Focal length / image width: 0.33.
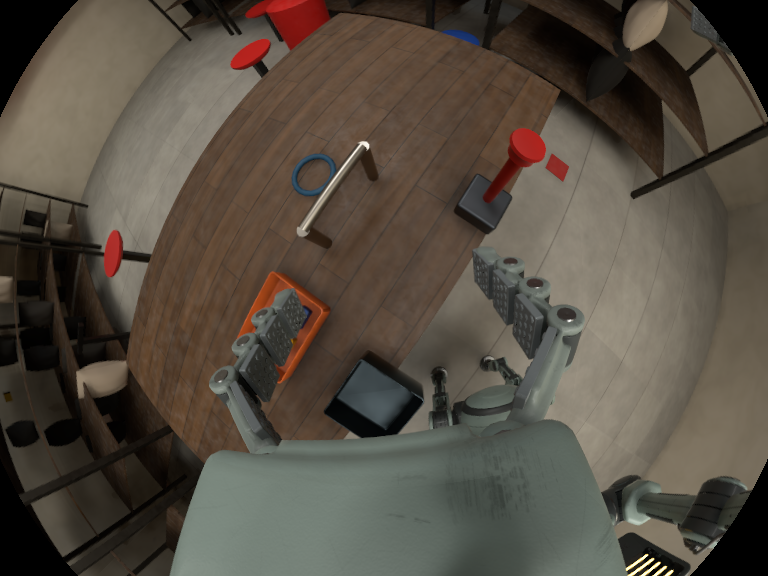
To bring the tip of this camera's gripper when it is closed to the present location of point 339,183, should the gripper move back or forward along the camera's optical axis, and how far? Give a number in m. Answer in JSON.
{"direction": "forward", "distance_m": 0.291}

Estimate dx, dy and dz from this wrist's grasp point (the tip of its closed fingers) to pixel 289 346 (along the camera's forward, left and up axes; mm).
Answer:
(-18, 53, -33)

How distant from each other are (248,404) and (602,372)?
1951mm

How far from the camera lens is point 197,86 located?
1.629 meters

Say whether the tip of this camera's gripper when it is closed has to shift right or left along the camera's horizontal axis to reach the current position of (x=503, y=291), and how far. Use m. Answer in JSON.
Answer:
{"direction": "right", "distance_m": 0.054}

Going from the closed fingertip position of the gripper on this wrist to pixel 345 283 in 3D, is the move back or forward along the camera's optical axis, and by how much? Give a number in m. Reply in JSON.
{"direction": "forward", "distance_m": 0.434}

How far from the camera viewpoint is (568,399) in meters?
1.215

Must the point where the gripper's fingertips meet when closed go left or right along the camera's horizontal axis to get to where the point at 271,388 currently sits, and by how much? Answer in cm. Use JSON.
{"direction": "left", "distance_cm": 5.3}

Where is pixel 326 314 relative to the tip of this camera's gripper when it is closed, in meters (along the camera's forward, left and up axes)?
(0.415, 0.131, -0.061)

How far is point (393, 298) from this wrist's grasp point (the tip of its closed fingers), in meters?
0.423

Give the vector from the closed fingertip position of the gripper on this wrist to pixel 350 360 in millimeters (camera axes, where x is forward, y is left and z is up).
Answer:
(430, 80, -172)

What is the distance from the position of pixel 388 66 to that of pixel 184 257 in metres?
0.900

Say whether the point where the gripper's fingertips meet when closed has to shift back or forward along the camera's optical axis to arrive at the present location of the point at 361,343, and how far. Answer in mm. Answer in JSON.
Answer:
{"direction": "forward", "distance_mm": 428}

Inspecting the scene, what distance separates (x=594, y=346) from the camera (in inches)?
47.30

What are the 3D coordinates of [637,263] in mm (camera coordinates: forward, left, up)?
(1158, -1816, 176)

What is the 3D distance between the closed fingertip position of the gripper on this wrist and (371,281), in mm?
429

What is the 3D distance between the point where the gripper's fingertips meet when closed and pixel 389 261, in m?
0.428

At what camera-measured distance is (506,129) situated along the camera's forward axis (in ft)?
1.782

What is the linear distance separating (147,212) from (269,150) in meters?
2.246

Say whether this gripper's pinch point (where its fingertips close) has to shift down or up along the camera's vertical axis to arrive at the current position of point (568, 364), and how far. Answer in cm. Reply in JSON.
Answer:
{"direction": "down", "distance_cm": 3.0}
